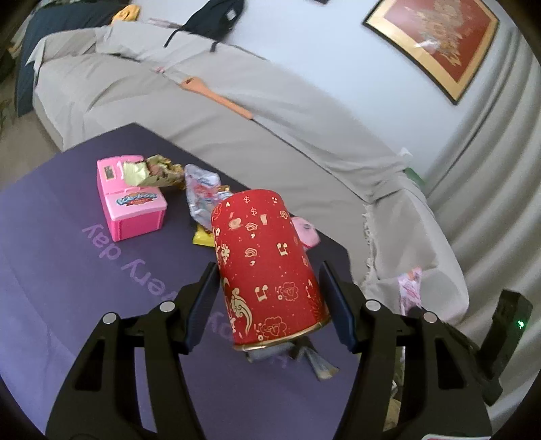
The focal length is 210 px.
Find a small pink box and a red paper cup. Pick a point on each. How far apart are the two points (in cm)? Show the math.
Small pink box: at (134, 211), depth ≈ 19.0 cm
Red paper cup: at (275, 303), depth ≈ 9.1 cm
Gap across the image ≈ 15.4 cm
Depth gap = 19.0 - 9.1 = 9.9 cm
Total distance = √(gap across the image² + depth gap²) = √(15.4² + 9.9²) = 18.3 cm
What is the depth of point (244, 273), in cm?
10.1
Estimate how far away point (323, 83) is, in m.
0.924
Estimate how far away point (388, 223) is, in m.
0.662
